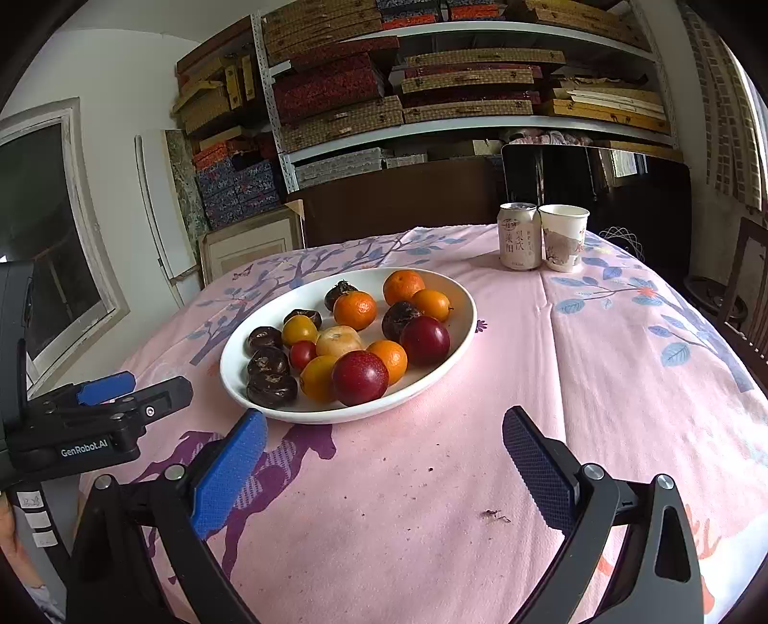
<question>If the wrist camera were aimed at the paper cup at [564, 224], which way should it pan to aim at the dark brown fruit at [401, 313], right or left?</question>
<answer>left</answer>
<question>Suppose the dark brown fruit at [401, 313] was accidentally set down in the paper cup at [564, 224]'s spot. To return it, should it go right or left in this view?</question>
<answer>left</answer>
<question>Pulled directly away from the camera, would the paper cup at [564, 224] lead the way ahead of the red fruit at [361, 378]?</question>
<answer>yes</answer>
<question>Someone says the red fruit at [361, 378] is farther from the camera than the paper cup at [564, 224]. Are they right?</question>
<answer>no</answer>
